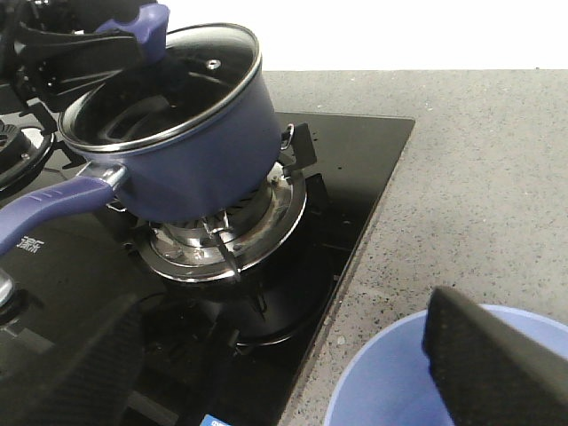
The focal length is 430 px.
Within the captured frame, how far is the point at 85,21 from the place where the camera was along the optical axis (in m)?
0.309

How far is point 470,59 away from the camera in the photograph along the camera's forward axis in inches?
19.99

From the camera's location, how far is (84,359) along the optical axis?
3.31 inches

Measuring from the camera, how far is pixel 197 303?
37.0 centimetres

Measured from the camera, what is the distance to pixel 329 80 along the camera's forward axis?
576mm

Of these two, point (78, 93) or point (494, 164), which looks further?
point (494, 164)

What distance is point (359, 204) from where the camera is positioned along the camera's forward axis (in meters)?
0.400

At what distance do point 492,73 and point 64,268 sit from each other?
1.656 ft

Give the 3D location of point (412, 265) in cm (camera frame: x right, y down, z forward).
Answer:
(9.9, 4.9, 34.4)

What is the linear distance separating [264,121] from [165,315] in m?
0.183

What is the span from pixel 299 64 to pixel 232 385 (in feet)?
1.462

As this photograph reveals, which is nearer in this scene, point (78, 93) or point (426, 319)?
point (426, 319)

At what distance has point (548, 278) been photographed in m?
0.306

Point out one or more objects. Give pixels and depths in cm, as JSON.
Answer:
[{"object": "light-blue bowl", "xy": [408, 382], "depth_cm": 25.1}]

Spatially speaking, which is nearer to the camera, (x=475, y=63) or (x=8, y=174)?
(x=475, y=63)

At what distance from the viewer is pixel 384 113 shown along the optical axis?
1.618ft

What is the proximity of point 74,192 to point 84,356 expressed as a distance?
9.07 inches

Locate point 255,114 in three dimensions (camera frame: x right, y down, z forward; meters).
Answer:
(-0.024, -0.067, 0.324)
